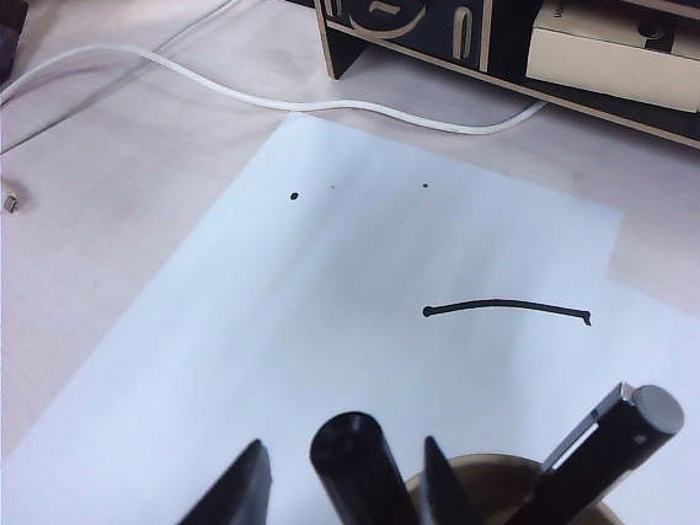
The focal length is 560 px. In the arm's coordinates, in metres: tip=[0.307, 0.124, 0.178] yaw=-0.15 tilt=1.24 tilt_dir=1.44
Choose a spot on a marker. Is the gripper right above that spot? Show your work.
Marker: at (358, 470)
Where the gripper would land: (359, 474)
Error right in the image ≈ 0.000 m
Error up in the image ≈ 0.001 m
Image right, in the arm's axes = (cos(yaw), sin(yaw)) = (cos(-0.15), sin(-0.15)) = (0.989, -0.149)
Image up, in the arm's axes = (-sin(yaw), cos(yaw)) = (0.149, 0.989)
Move = error right × image right + error up × image up = 0.000 × (0.989, -0.149) + 0.001 × (0.149, 0.989) = (0.000, 0.001) m
Goal = tip + move = (0.307, 0.124) + (0.000, 0.001) = (0.307, 0.125) m
Length of the move = √(0.000² + 0.001²) = 0.001 m
Lined up (within 0.02 m)? 0.001 < 0.02, so yes
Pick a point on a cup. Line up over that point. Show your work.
Cup: at (492, 476)
Where the gripper would land: (359, 474)
Error right in the image ≈ 0.030 m
Error up in the image ≈ 0.013 m
Image right, in the arm's axes = (cos(yaw), sin(yaw)) = (cos(-0.15), sin(-0.15)) = (0.989, -0.149)
Image up, in the arm's axes = (-sin(yaw), cos(yaw)) = (0.149, 0.989)
Move = error right × image right + error up × image up = 0.030 × (0.989, -0.149) + 0.013 × (0.149, 0.989) = (0.032, 0.008) m
Goal = tip + move = (0.307, 0.124) + (0.032, 0.008) = (0.339, 0.132) m
Length of the move = √(0.032² + 0.008²) = 0.033 m
Lined up before moving (within 0.02 m)? 0.033 ≥ 0.02, so no
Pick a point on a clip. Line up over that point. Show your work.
Clip: at (603, 411)
Where the gripper would land: (359, 474)
Error right in the image ≈ 0.050 m
Error up in the image ≈ 0.015 m
Image right, in the arm's axes = (cos(yaw), sin(yaw)) = (cos(-0.15), sin(-0.15)) = (0.989, -0.149)
Image up, in the arm's axes = (-sin(yaw), cos(yaw)) = (0.149, 0.989)
Move = error right × image right + error up × image up = 0.050 × (0.989, -0.149) + 0.015 × (0.149, 0.989) = (0.052, 0.007) m
Goal = tip + move = (0.307, 0.124) + (0.052, 0.007) = (0.359, 0.131) m
Length of the move = √(0.052² + 0.007²) = 0.052 m
Lined up before moving (within 0.02 m)? 0.052 ≥ 0.02, so no
